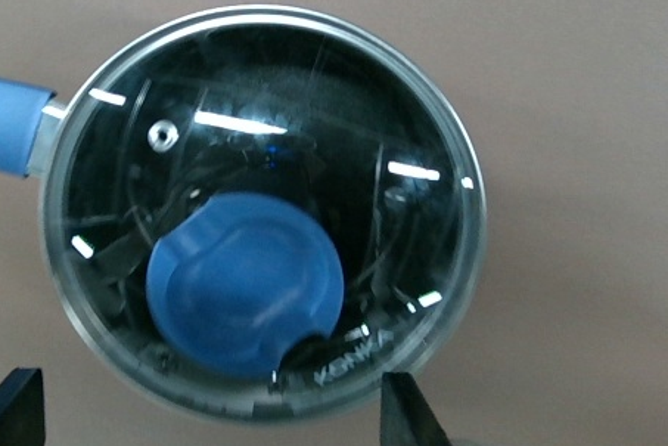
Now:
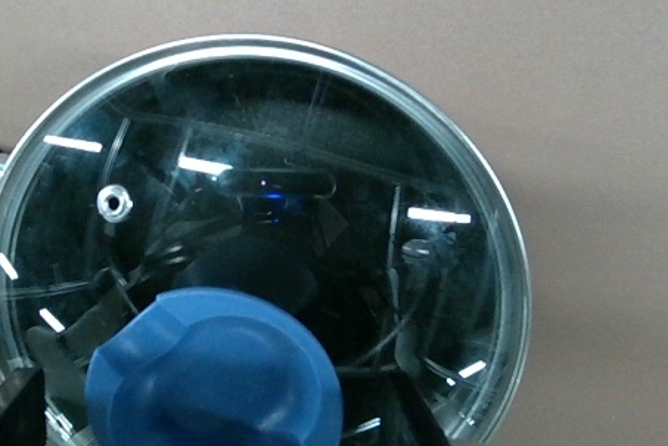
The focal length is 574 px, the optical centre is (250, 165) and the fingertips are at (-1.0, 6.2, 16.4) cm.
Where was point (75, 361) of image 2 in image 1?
[104, 278]
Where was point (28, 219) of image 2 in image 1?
[79, 155]
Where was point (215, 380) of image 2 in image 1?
[247, 267]
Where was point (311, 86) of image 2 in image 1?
[314, 55]
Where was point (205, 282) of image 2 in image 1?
[243, 191]
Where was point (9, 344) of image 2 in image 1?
[63, 258]
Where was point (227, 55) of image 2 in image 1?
[258, 21]
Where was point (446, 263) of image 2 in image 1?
[418, 209]
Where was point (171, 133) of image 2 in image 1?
[195, 90]
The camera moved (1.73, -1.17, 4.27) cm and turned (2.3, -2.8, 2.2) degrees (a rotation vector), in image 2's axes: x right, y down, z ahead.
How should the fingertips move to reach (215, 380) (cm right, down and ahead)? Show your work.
In image 1: (247, 267)
Lens distortion: small
Corrected for the turn = (247, 267) rotated by (-2.3, 2.8, -2.2) degrees = (280, 291)
Shift in y = 291 - 380 = -89 px
Pixels from centre = 291 - 165 = 126 px
Depth = (focal length * move down - pixels from centre * move ahead) / shift = (574 * (-1.17) - 126 * 4.27) / (-89) = (-671.58 - 538.02) / (-89) = -1209.6 / (-89) = 13.6 cm
Right of the camera = (x - centre x) * depth / focal length = (215 - 250) * 13.6 / 574 = -0.8 cm
Down from the camera = (y - centre y) * depth / focal length = (380 - 165) * 13.6 / 574 = 5.1 cm
Offset = (right, down, depth) - fingertips = (-0.8, 5.1, 13.6) - (-1.0, 6.2, 16.4) = (0.2, -1.1, -2.8) cm
Is that point where the fingertips would close? maybe
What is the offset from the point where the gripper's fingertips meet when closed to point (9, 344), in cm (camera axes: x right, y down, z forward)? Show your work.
In image 1: (63, 258)
Lens distortion: small
Corrected for the turn = (63, 258) rotated by (-2.3, 2.8, -2.2) degrees = (96, 287)
Shift in x = 96 - 9 = 87 px
Pixels from centre = 96 - 250 = -154 px
Depth = (focal length * move right - pixels from centre * move ahead) / shift = (574 * 1.73 - (-154) * 4.27) / 87 = (993.02 - (-657.58)) / 87 = 1650.6 / 87 = 19.0 cm
Right of the camera = (x - centre x) * depth / focal length = (9 - 250) * 19.0 / 574 = -8.0 cm
Down from the camera = (y - centre y) * depth / focal length = (344 - 165) * 19.0 / 574 = 5.9 cm
Offset = (right, down, depth) - fingertips = (-8.0, 5.9, 19.0) - (-1.0, 6.2, 16.4) = (-7.0, -0.3, 2.6) cm
Is that point where the fingertips would close? no
